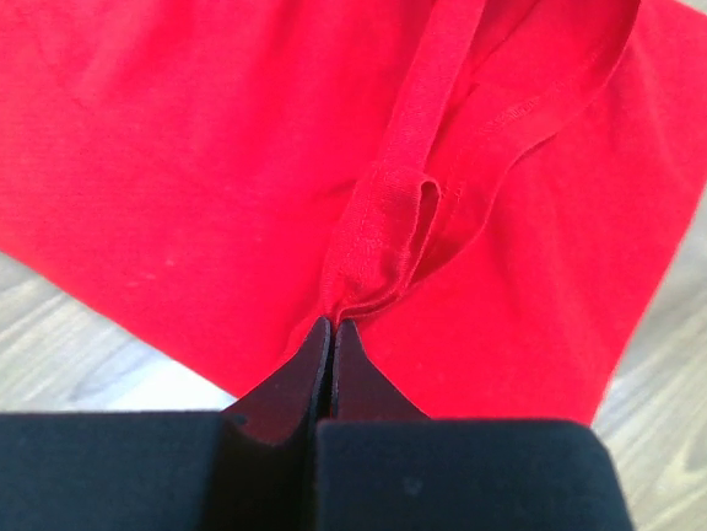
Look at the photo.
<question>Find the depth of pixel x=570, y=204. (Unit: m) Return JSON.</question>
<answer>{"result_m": 0.22}</answer>
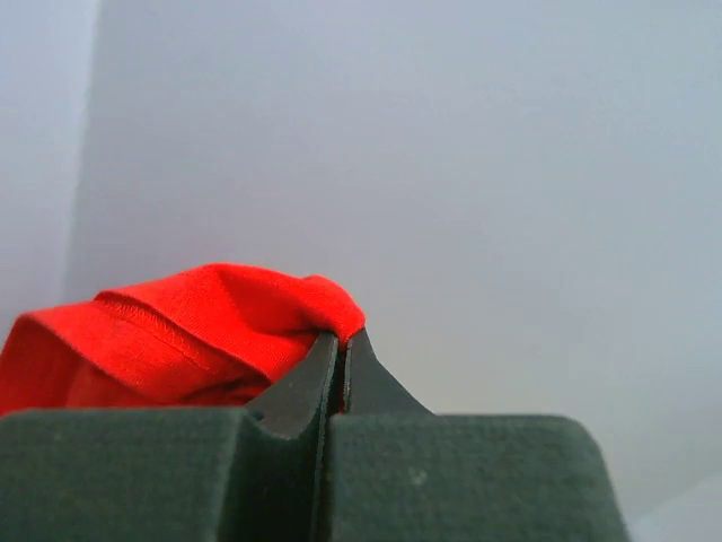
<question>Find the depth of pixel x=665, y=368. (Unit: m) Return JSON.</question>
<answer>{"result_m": 0.70}</answer>
